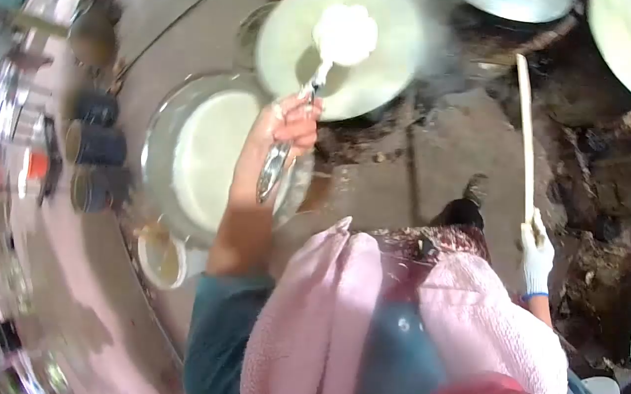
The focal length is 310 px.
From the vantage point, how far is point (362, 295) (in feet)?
0.79

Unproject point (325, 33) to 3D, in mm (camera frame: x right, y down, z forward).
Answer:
(4, -250, 423)

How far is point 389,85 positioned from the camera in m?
0.58

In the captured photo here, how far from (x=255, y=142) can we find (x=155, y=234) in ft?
2.89

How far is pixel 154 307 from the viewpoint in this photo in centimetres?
185.2

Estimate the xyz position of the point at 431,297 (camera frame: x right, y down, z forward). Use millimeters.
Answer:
(95, 87, 236)

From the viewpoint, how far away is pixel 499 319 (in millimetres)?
180

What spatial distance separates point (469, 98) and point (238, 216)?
4.028 feet

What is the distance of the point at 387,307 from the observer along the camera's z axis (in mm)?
256

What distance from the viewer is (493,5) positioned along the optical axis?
0.52 meters

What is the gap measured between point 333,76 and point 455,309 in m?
0.51

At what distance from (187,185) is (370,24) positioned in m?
0.75

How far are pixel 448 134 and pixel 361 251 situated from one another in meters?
1.17

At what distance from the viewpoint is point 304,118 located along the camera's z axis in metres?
0.35

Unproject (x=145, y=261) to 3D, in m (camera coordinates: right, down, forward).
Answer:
(-0.715, 0.258, 1.090)

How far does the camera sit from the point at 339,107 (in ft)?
1.99

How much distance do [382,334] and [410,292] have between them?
0.07 meters

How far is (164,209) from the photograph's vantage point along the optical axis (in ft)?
2.83
